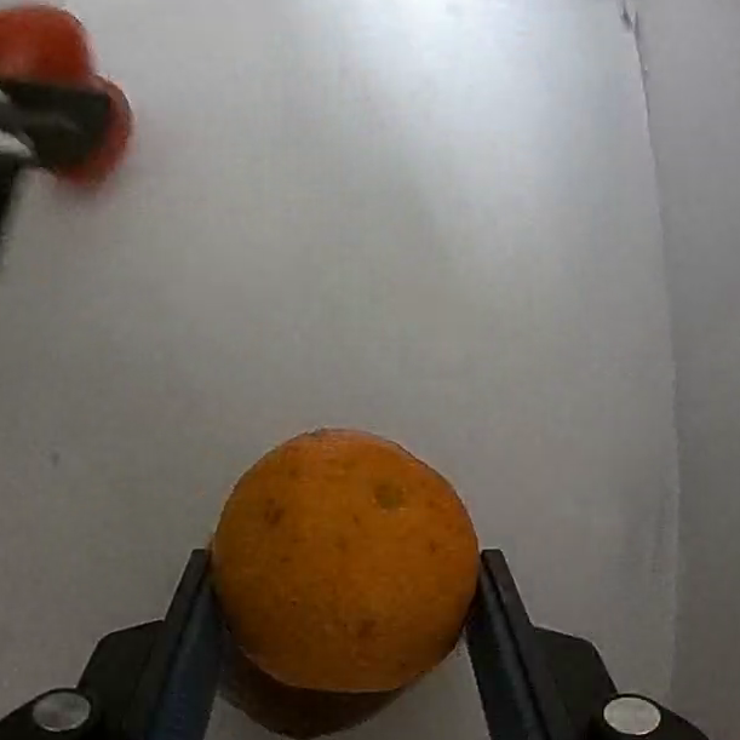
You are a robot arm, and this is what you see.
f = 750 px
Q1. A point one quarter of the way from the orange at <346, 532> toward the large tomato at <18, 42> lies on which side of the orange at <346, 532>, right or left?
A1. left

Q2. Going left to right through the image, is the large tomato at <18, 42> the first of the large tomato at <18, 42> and the orange at <346, 532> you would count?
A2. yes

